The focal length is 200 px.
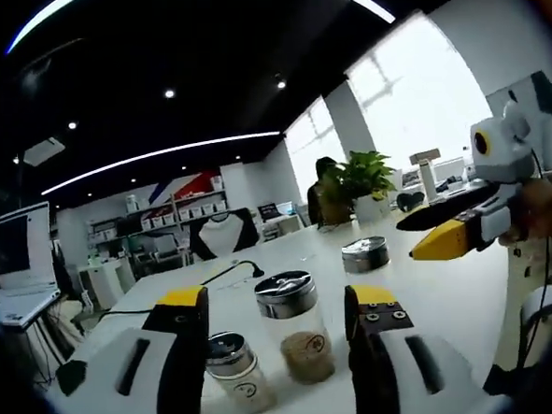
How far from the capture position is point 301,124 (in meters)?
3.872

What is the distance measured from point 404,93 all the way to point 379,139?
778 millimetres

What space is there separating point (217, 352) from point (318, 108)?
3.790 metres

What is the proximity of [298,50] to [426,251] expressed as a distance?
291.9 centimetres

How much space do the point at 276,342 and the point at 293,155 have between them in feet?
14.698

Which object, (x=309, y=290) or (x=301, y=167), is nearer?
(x=309, y=290)

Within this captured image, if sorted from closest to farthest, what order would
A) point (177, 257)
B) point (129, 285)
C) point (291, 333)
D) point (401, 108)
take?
point (291, 333)
point (401, 108)
point (129, 285)
point (177, 257)

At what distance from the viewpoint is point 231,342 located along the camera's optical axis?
13.3 centimetres

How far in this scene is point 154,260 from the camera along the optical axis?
360.2 centimetres

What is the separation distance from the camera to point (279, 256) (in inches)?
30.09

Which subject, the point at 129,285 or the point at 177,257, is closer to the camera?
the point at 129,285

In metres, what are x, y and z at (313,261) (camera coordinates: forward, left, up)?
(0.586, -0.115, -0.168)

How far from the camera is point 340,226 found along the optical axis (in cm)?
104.8

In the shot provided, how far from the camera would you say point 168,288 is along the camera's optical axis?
0.629 meters

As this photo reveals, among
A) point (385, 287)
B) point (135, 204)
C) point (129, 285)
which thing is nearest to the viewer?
point (385, 287)

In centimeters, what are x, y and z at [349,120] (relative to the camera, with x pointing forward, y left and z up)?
(266.0, -113.1, 132.8)

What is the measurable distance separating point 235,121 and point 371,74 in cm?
271.0

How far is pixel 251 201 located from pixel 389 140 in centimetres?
393.8

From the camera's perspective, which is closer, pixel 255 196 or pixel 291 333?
pixel 291 333

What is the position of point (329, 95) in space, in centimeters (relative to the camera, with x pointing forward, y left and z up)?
(284.6, -89.3, 186.4)

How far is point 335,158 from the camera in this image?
3.274m

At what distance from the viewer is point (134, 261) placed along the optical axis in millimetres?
2886

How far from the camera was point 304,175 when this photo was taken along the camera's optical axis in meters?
4.281
